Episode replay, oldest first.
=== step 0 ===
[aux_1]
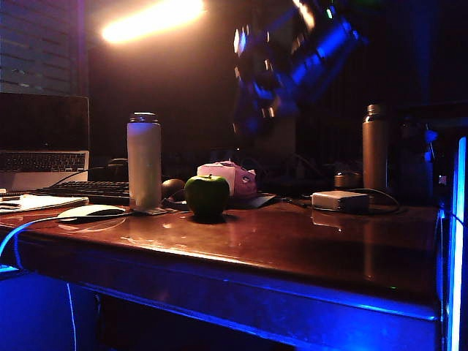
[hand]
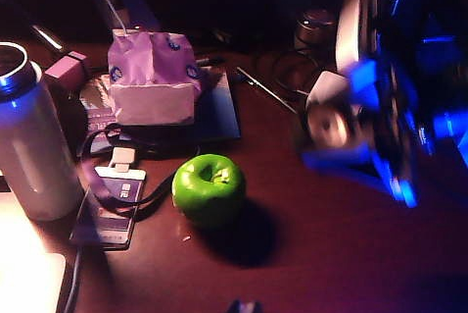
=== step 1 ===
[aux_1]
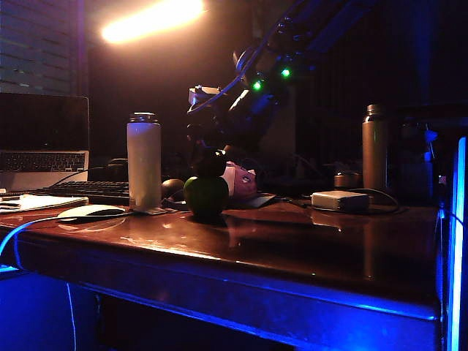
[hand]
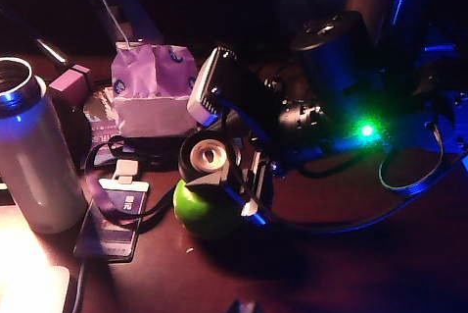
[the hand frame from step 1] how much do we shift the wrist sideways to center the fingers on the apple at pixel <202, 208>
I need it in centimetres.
Just about 8.5 cm left.
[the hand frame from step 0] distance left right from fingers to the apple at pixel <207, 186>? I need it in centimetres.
I'd say 7.9 cm left.
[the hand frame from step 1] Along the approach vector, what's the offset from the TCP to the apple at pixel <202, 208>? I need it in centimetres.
That'd be 30.4 cm.
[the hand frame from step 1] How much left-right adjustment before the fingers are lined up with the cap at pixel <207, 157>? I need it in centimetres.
Just about 7.7 cm left.
